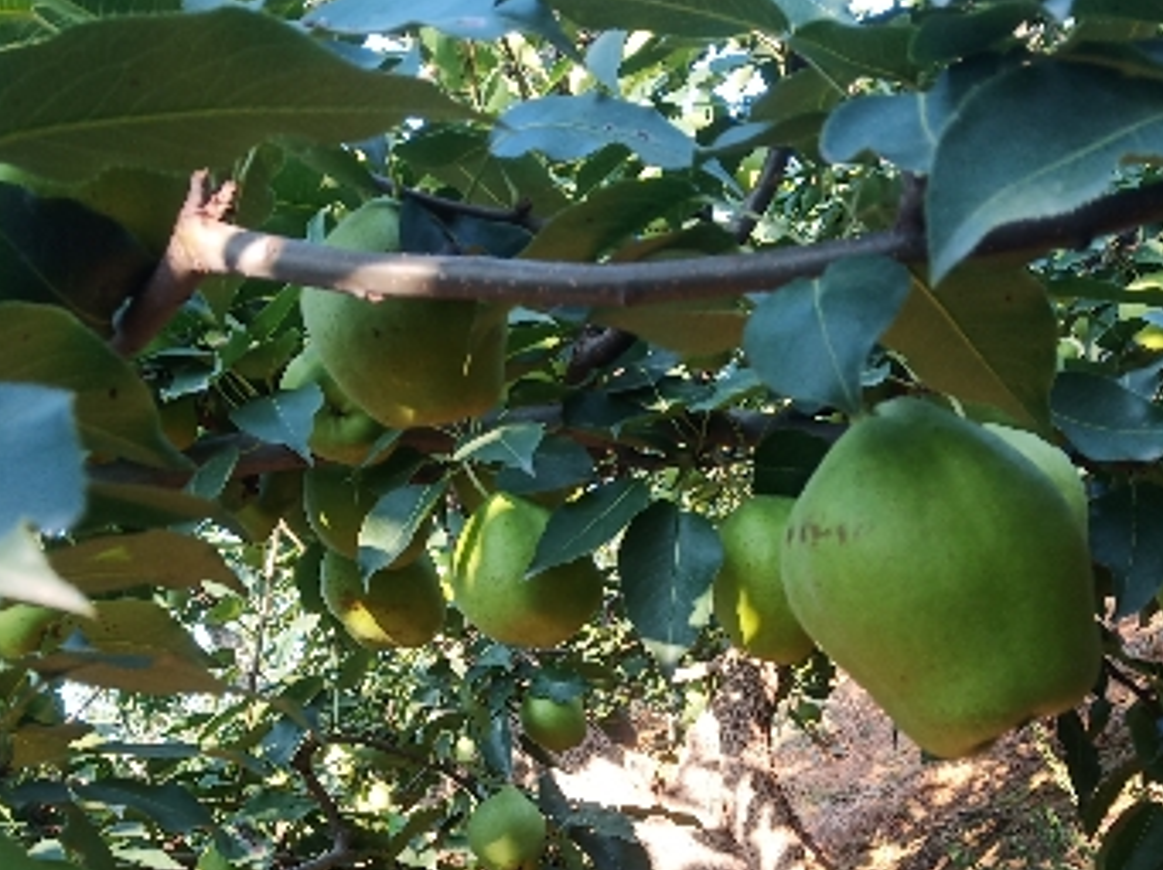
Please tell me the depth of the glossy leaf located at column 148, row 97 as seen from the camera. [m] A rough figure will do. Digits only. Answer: 0.44
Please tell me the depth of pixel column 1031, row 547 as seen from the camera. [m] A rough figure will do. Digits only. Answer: 0.47
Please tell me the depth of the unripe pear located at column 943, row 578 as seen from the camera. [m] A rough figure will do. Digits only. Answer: 0.47
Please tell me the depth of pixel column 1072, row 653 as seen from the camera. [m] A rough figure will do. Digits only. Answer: 0.47
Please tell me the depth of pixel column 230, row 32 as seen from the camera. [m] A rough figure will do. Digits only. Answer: 0.42
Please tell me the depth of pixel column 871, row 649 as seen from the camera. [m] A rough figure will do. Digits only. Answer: 0.48
